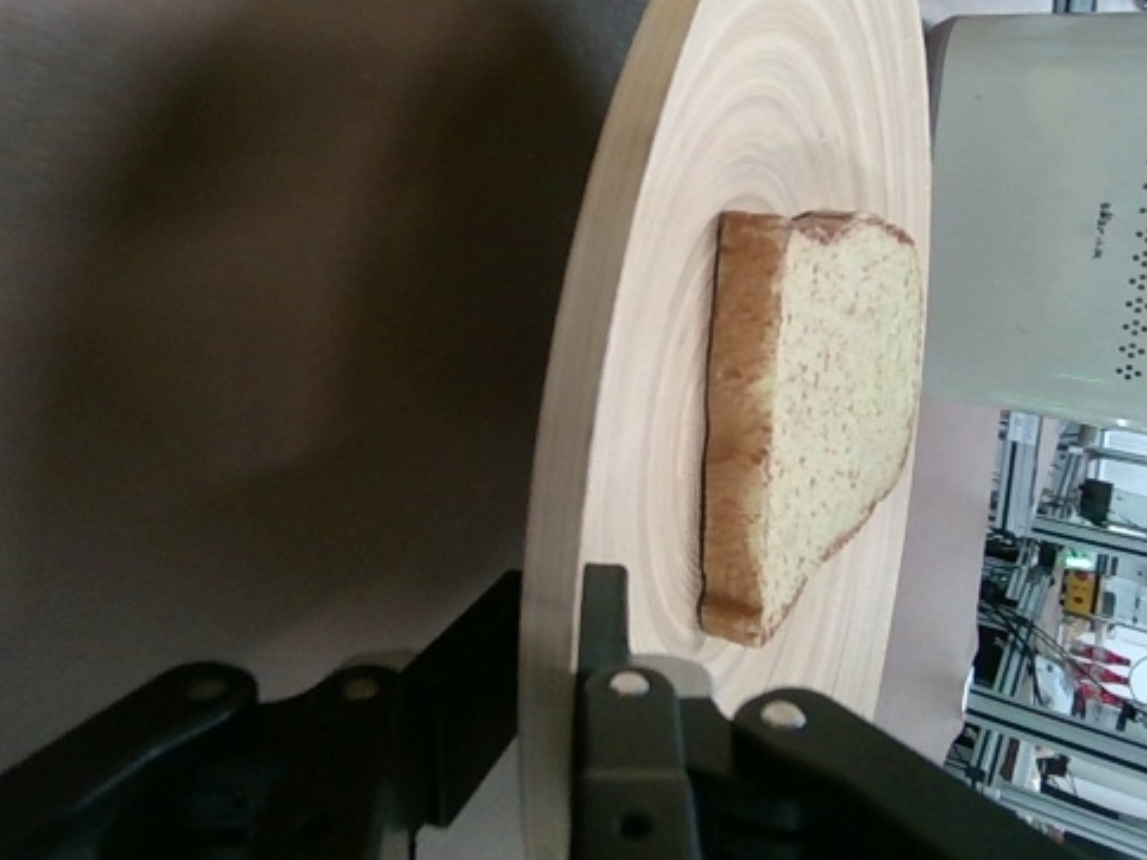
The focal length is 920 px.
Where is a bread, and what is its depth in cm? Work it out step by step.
Pixel: (816, 354)
Edge pixels: (803, 586), (822, 215)
Size in pixels = sqrt((822 - 803)^2 + (586 - 215)^2) = 371 px
Real size: about 10.2 cm
Depth = focal length * real size / size in pixels = 920 * 10.2 / 371 = 25.3 cm
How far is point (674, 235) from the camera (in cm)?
19.8
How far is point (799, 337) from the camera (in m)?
0.231
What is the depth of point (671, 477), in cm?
21.0
